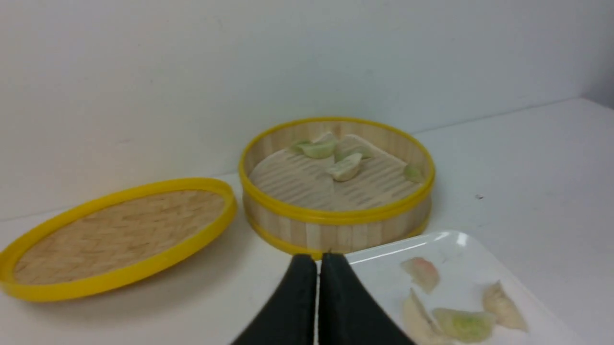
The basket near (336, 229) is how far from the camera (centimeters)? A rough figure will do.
approx. 48 centimeters
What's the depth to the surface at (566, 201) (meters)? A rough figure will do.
approx. 0.60 meters
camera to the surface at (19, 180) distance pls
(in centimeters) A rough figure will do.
approx. 56 centimeters
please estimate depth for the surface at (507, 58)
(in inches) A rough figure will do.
approx. 31 inches
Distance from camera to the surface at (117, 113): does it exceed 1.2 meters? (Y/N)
N
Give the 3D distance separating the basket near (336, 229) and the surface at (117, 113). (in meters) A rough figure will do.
approx. 0.32 meters
